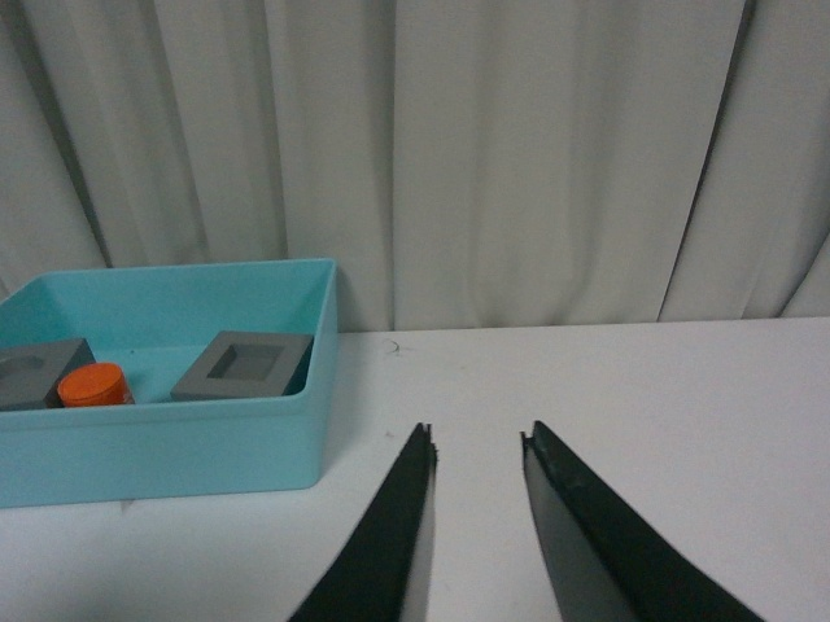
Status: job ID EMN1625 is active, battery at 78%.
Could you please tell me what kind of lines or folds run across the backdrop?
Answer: Vertical folds
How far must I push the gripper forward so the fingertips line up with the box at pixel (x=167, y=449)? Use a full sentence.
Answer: In the pointing direction, the distance still to close between the jaws and the box at pixel (x=167, y=449) is 202 millimetres.
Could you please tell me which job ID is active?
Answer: EMN1625
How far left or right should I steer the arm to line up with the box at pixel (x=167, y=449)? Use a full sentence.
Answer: Taken left-right from the claw, the box at pixel (x=167, y=449) is located 191 millimetres left.
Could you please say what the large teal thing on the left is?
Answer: An open bin
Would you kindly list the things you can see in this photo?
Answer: A teal bin holding two grey blocks and an orange round object, on a white table in front of a pale curtain, with dark gripper fingers in the foreground.
